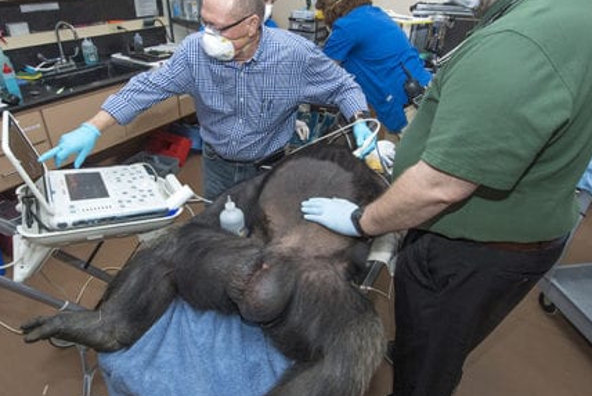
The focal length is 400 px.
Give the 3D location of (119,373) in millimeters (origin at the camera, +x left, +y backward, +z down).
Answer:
(459, -1039, 451)

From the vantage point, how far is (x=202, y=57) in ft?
5.05

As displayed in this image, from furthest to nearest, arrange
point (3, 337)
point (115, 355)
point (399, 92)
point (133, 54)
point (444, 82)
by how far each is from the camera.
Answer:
1. point (133, 54)
2. point (399, 92)
3. point (3, 337)
4. point (115, 355)
5. point (444, 82)

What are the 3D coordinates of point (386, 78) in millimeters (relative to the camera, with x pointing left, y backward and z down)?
(-597, -2622, -800)

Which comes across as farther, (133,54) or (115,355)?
(133,54)

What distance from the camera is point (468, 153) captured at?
82 centimetres

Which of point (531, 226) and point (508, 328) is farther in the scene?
point (508, 328)

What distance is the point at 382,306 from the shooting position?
7.60 ft

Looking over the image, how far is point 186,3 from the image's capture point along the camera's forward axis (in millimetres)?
3524

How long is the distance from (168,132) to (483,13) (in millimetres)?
3146

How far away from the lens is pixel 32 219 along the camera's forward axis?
111 centimetres

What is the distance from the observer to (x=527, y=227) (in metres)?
1.03

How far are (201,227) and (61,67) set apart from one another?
2293 mm

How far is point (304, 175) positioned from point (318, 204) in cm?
18

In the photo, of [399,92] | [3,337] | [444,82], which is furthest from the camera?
[399,92]

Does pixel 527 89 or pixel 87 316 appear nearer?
pixel 527 89

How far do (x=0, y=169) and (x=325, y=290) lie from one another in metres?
2.18

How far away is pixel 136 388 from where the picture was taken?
1.00m

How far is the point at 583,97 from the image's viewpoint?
0.82 m

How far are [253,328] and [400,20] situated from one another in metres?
3.00

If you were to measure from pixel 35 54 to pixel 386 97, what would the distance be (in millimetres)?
2550

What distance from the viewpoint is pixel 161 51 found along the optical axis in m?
3.30

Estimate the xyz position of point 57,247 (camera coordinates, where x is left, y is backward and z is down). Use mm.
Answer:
(702, -1148, 142)
